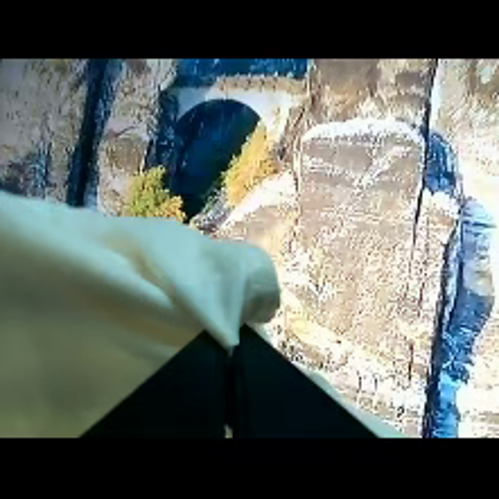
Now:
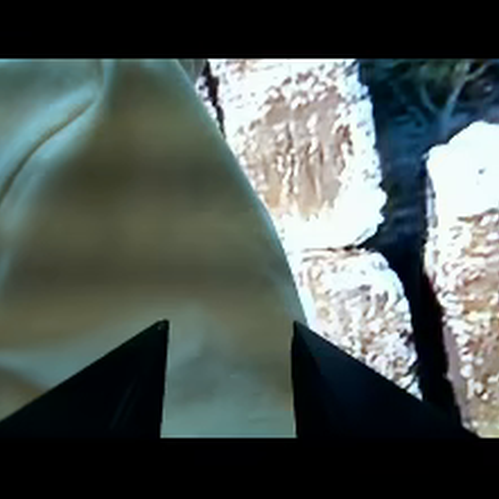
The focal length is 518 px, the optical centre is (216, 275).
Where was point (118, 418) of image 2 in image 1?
on the gripper
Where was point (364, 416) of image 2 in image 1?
on the gripper
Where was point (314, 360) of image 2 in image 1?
on the gripper
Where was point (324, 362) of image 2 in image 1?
on the gripper
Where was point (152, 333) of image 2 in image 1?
on the gripper
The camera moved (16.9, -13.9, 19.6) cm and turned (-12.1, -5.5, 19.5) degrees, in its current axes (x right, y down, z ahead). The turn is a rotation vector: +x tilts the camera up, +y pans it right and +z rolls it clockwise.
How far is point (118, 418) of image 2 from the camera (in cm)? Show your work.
In image 1: it moves with the camera, so can't triangulate
Depth: about 11.5 cm
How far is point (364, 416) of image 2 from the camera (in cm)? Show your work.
In image 1: it moves with the camera, so can't triangulate
Depth: about 10.6 cm
